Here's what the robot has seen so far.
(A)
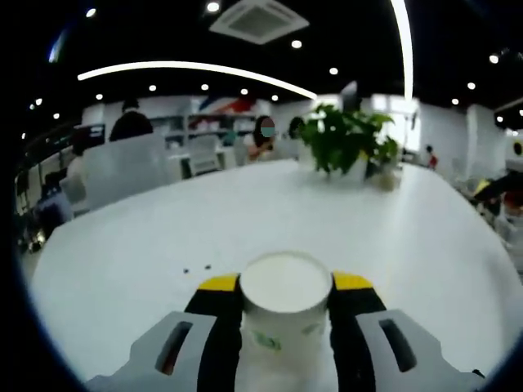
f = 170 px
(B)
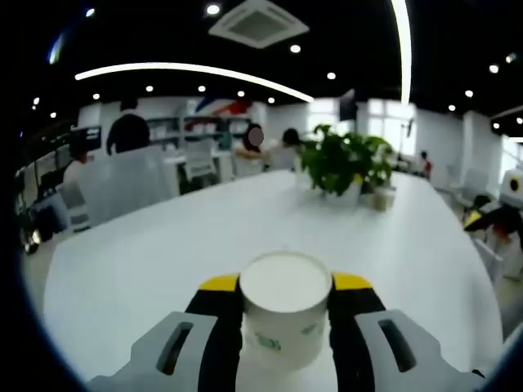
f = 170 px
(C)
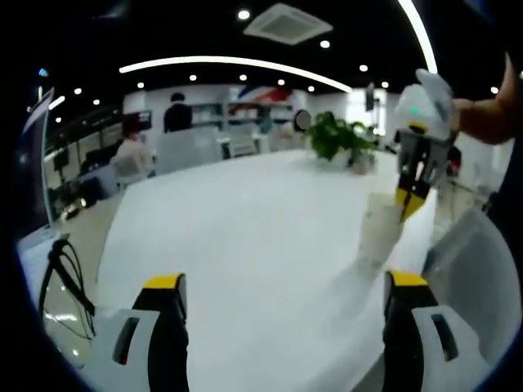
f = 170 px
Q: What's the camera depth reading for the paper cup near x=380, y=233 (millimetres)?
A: 222
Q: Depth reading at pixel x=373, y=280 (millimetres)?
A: 248
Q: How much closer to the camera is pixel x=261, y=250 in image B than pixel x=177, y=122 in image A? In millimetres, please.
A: 3451
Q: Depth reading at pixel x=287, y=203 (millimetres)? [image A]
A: 457
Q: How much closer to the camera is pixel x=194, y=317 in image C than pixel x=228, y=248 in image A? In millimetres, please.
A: 80
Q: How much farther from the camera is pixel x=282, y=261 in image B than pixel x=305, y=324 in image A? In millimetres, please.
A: 28
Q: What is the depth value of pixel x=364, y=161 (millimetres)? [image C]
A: 813
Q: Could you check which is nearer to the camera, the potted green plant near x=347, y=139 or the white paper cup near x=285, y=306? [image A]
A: white paper cup
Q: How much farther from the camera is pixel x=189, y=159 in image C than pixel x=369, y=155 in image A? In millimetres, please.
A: 486
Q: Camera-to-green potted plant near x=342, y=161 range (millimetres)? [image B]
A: 518
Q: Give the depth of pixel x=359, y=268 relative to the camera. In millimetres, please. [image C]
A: 278
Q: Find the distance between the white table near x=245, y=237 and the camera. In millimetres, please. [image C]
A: 376
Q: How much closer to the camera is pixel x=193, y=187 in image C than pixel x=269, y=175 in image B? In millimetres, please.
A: 457
